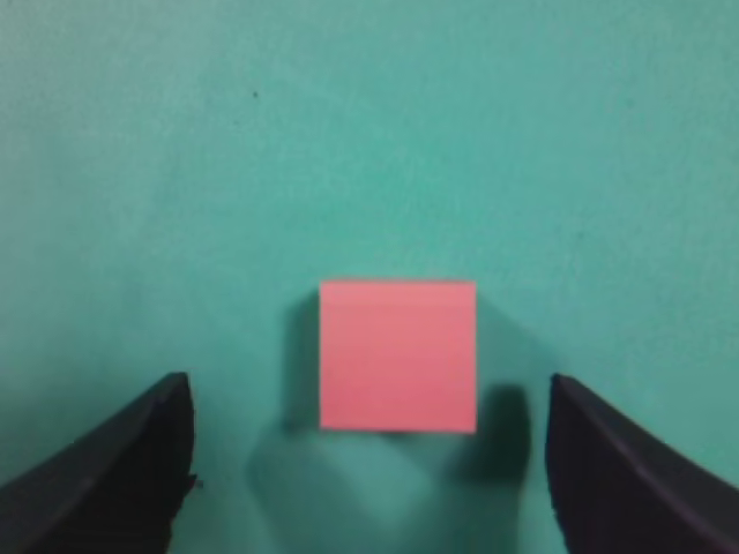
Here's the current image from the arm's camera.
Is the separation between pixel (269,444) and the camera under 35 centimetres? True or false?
True
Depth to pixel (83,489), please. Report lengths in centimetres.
8.8 centimetres, roughly.
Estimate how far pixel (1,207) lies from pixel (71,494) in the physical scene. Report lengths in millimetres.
94 millimetres or so.
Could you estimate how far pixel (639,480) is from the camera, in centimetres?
Pixel (639,480) sits about 9.4 centimetres away.
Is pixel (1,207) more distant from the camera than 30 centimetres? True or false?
False
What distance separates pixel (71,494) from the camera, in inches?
Somewhere near 3.4 inches.
